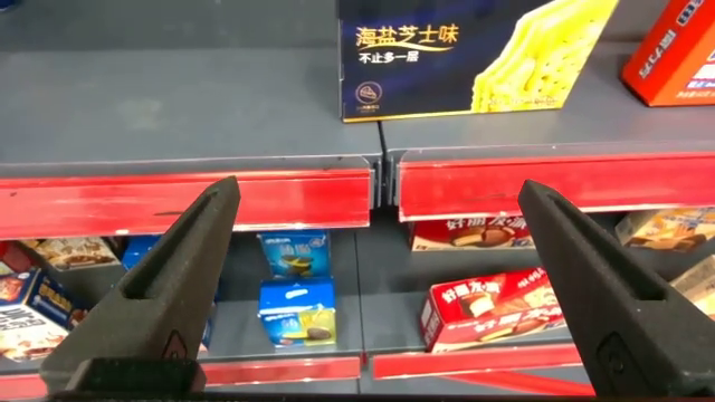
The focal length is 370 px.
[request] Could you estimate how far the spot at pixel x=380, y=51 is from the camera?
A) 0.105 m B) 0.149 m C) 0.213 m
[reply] C
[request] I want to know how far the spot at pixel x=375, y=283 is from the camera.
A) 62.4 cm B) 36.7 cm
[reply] A
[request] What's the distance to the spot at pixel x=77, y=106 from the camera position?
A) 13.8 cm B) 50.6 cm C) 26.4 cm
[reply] C
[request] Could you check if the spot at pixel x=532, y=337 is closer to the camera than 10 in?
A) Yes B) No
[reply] B
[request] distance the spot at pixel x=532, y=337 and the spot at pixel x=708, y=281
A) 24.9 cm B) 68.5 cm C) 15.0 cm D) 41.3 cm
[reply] A
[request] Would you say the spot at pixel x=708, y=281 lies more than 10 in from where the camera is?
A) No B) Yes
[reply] B
